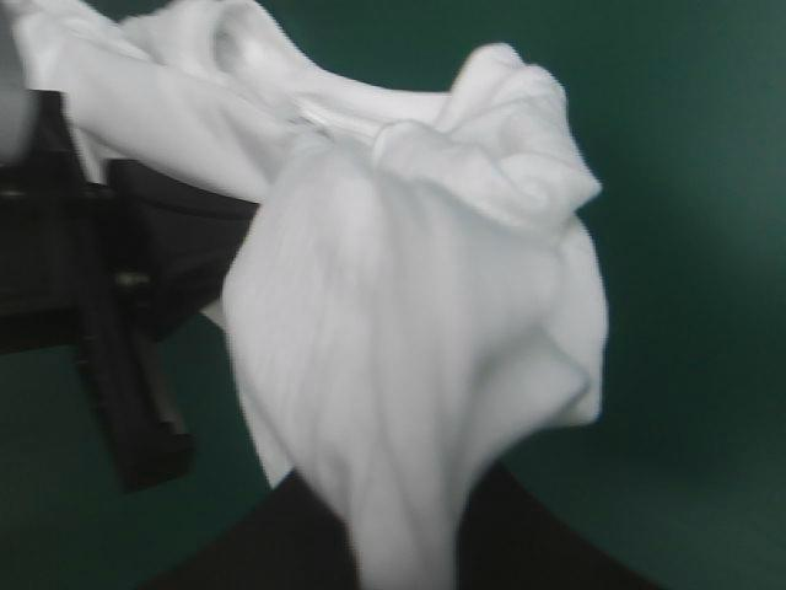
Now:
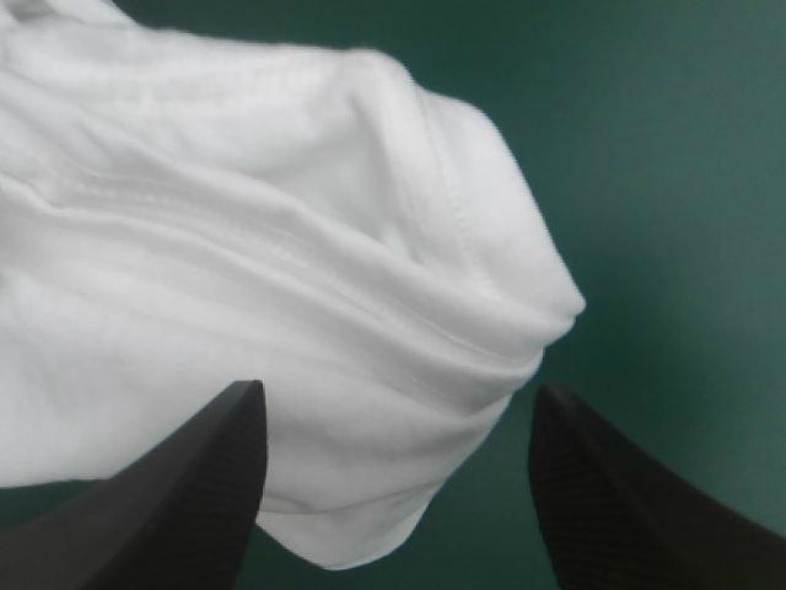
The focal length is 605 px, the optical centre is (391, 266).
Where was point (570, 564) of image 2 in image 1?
on the gripper
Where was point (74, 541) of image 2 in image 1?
on the gripper
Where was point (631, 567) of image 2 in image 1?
on the gripper
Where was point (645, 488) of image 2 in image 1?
on the gripper
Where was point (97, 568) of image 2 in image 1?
on the gripper
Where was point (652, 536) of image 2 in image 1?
on the gripper
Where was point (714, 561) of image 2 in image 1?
on the gripper
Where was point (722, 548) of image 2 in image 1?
on the gripper
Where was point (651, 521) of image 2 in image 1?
on the gripper
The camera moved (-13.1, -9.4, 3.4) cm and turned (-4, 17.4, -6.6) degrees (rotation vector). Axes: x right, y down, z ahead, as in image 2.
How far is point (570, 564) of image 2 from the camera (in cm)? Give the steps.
Match in image 1: it moves with the camera, so can't triangulate
Depth ≈ 9.9 cm
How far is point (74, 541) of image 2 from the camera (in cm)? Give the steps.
Match in image 1: it moves with the camera, so can't triangulate
Depth ≈ 6.7 cm
